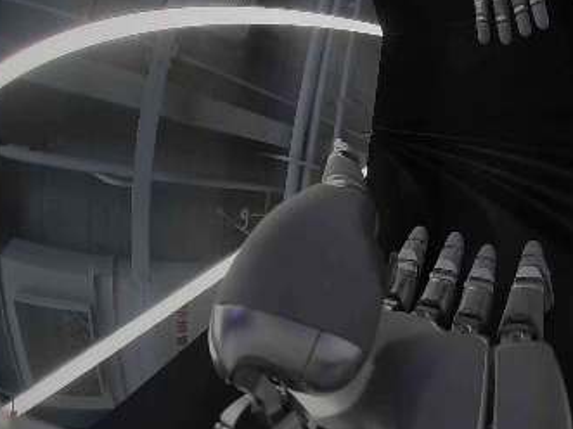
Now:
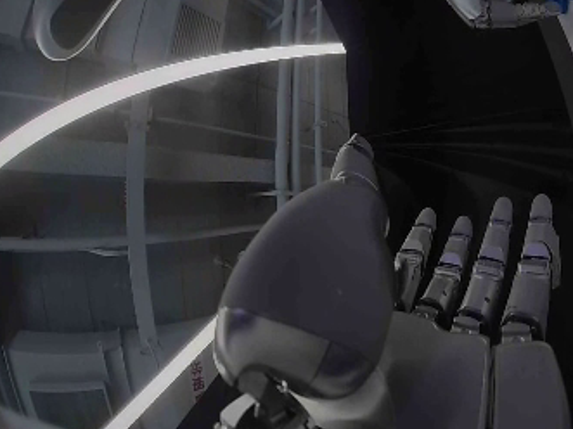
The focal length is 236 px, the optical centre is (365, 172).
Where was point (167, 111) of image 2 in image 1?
[191, 52]
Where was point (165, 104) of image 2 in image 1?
[191, 45]
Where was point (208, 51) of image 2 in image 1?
[243, 0]
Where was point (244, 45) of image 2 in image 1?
[280, 3]
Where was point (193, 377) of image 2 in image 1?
[177, 320]
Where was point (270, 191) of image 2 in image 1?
[284, 155]
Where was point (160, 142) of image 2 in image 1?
[180, 82]
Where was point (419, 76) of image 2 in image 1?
[456, 84]
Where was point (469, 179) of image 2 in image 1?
[490, 207]
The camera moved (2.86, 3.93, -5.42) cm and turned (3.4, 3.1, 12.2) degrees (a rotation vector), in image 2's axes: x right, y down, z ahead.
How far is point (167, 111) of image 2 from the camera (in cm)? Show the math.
In image 1: (191, 52)
Lens distortion: too large to triangulate
Estimated depth: about 168.6 cm
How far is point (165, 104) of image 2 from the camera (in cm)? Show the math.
In image 1: (191, 45)
Lens distortion: too large to triangulate
Estimated depth: about 167.4 cm
